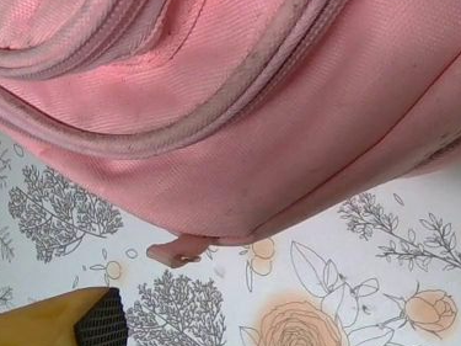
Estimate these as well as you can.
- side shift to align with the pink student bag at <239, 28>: 1.2 cm left
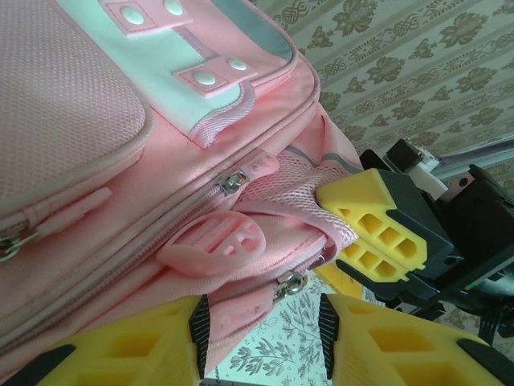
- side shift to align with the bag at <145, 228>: 4.8 cm left
